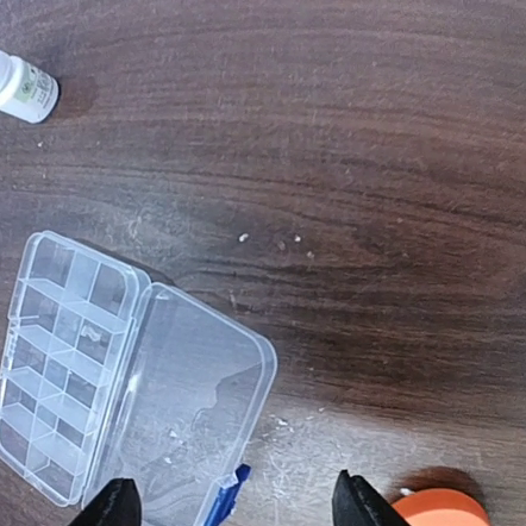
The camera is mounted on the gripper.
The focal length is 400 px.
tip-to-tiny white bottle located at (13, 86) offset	left: 4 inches, up: 4 inches, forward: 5 inches
